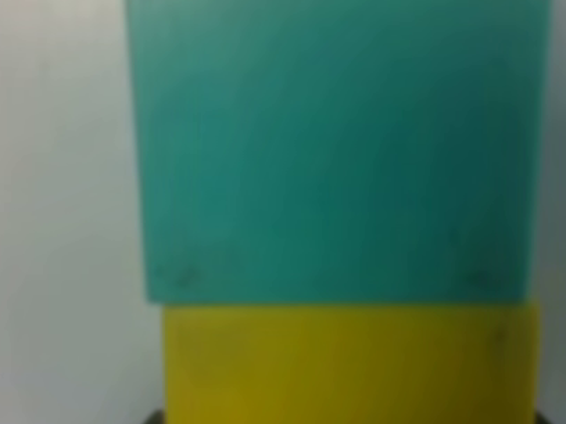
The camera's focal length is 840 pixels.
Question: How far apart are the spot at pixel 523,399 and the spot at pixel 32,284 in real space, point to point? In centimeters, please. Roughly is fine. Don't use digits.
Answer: Seven centimetres.

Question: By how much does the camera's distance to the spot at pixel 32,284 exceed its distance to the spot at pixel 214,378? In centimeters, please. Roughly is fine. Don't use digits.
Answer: Three centimetres.

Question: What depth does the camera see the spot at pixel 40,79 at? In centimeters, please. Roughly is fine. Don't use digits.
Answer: Twelve centimetres.

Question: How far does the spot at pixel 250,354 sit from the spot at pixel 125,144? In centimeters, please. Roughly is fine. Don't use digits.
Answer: Four centimetres.

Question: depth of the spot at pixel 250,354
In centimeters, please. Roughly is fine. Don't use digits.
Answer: Nine centimetres.

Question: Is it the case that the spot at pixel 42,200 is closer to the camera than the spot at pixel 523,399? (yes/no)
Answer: No.

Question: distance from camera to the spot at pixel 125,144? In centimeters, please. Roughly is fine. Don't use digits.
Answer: Twelve centimetres.

